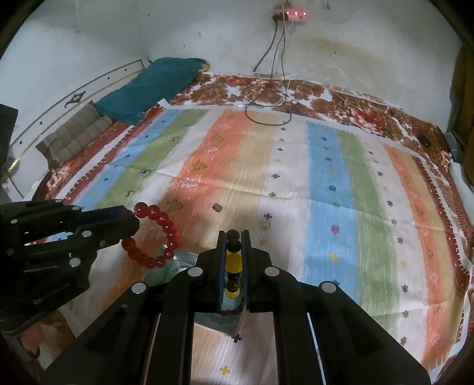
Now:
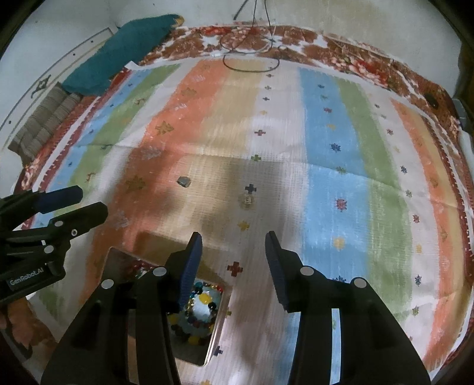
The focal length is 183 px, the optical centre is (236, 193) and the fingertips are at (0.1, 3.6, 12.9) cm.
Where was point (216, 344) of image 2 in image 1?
[237, 332]
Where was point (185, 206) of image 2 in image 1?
[218, 226]
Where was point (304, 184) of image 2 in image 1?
[307, 214]
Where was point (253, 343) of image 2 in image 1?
[268, 332]
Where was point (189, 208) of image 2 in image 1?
[221, 227]
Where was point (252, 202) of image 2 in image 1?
[269, 225]
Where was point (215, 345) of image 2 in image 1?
[236, 333]
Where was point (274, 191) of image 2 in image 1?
[285, 219]
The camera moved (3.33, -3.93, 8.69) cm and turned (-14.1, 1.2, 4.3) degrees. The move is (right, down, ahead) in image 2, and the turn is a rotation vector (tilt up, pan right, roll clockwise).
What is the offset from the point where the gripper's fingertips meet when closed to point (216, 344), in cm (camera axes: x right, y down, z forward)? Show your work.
Match in image 1: (237, 332)
Lens distortion: too large to triangulate
Estimated depth ≈ 16.1 cm
Right of the camera ≈ -2.4 cm
Down from the camera ≈ 18.0 cm
Offset = (right, down, depth) - fingertips = (-2.4, 18.0, 16.1) - (0.1, 3.6, 12.9) = (-2.5, 14.4, 3.2) cm
Between the fingers? no
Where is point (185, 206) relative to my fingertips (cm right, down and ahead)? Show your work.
Match in image 1: (218, 226)
Lens distortion: small
Corrected for the turn = (218, 226) rotated by (14.1, -1.2, -4.3) degrees = (215, 182)
Parallax in x = 215 - 185 = 30 px
Pixels from centre = 215 - 236 = -21 px
Depth = (focal length · move right - pixels from centre · move ahead) / parallax = (183 · 3.33 - (-21) · 8.69) / 30 = (609.39 - (-182.49)) / 30 = 791.88 / 30 = 26.4 cm
Right of the camera = (x - centre x) · depth / focal length = (185 - 236) · 26.4 / 183 = -7.4 cm
Down from the camera = (y - centre y) · depth / focal length = (206 - 193) · 26.4 / 183 = 1.9 cm
Offset = (right, down, depth) - fingertips = (-7.4, 1.9, 26.4) - (0.1, 3.6, 12.9) = (-7.5, -1.7, 13.5) cm
Between the fingers? no
